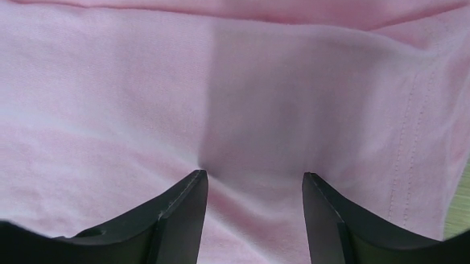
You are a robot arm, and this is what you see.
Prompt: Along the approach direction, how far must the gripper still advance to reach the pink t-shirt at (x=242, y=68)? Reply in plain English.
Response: 4 cm more.

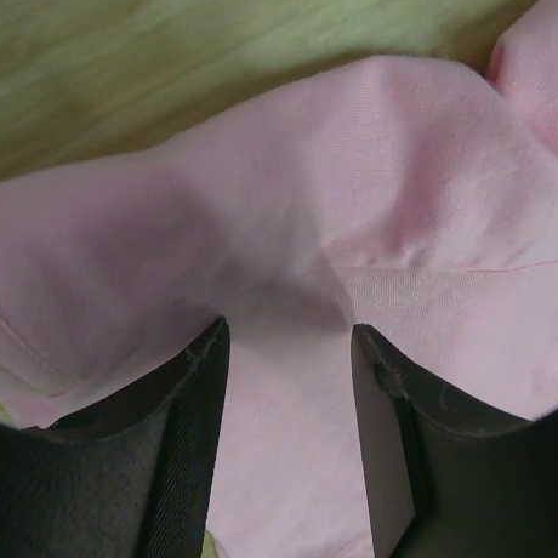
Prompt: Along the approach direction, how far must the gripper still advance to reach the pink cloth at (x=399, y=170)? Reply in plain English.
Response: 3 cm more.

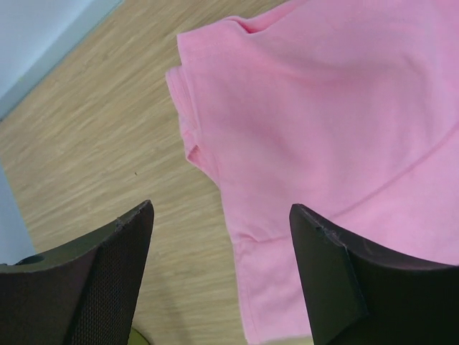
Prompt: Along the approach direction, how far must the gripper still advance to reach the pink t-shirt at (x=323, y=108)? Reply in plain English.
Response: 9 cm more.

